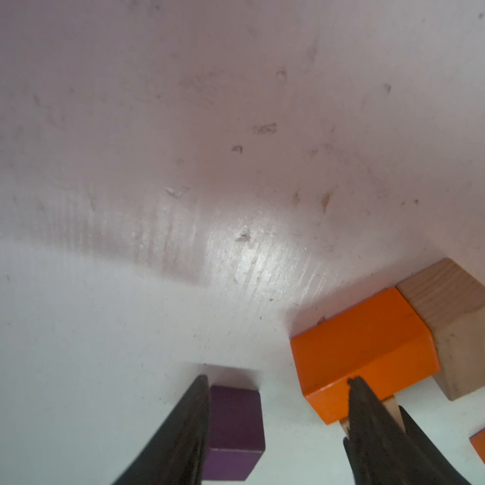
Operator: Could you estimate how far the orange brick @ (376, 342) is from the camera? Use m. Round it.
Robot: About 0.12 m
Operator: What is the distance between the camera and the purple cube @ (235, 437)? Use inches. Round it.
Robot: About 5 in
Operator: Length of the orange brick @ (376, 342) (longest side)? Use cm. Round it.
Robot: About 6 cm
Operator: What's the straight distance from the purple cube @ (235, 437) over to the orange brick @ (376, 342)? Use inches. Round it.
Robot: About 3 in
